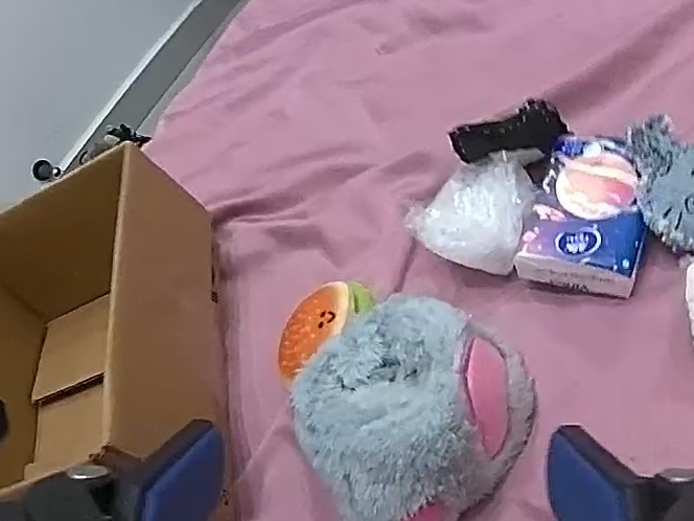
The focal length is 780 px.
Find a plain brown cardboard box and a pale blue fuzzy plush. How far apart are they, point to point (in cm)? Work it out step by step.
Plain brown cardboard box: at (75, 302), depth ≈ 51.0 cm
Pale blue fuzzy plush: at (383, 426), depth ≈ 27.9 cm
Difference in the image plane ≈ 21.5 cm
Depth difference = 51.0 - 27.9 = 23.1 cm
Straight-line distance = √(difference in the image plane² + depth difference²) = √(21.5² + 23.1²) = 31.6 cm
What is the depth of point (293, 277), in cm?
44.5
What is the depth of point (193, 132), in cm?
58.0
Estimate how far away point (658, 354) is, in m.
0.30
